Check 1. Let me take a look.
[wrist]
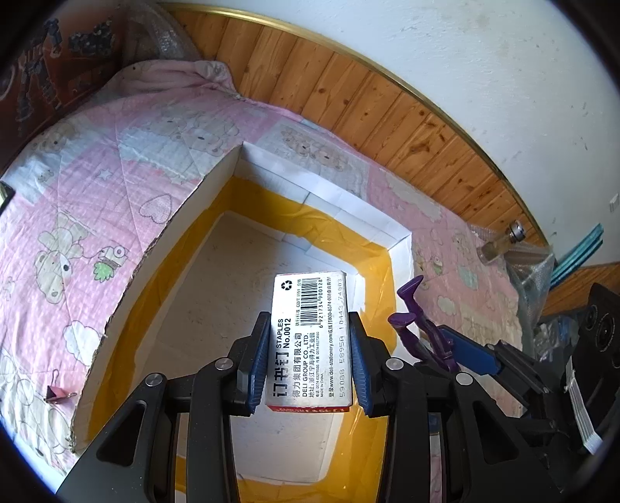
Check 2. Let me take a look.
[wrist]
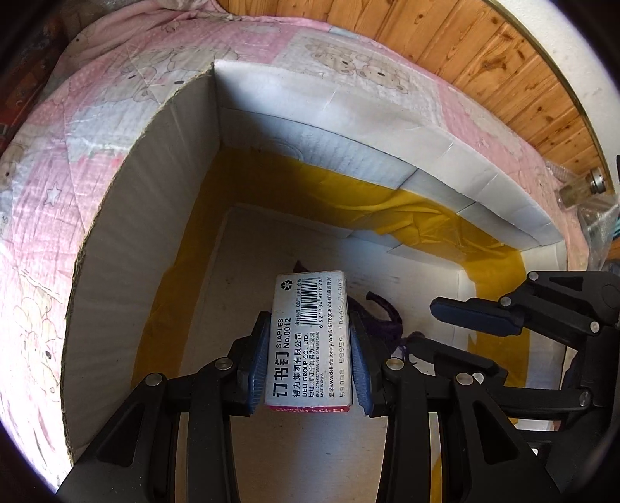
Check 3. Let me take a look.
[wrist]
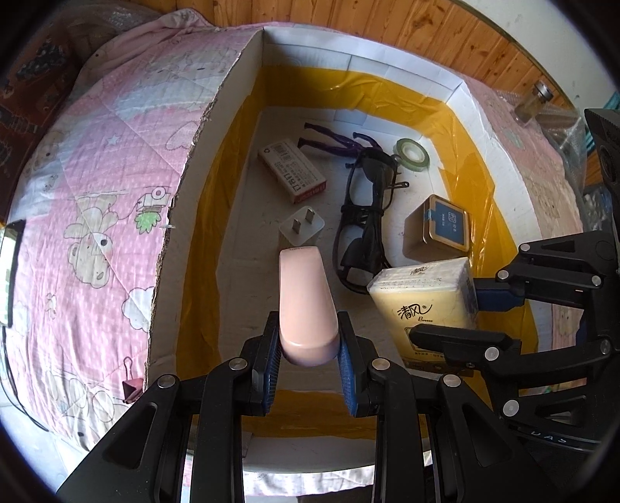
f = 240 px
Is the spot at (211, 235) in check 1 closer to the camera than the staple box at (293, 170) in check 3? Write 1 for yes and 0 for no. 0
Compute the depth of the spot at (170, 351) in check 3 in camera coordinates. approx. 8.1 cm
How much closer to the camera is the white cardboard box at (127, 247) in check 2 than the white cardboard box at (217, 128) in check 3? 6.0 cm
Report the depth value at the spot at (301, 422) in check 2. approx. 14.4 cm
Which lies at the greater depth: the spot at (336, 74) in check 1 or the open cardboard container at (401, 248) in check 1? the spot at (336, 74) in check 1
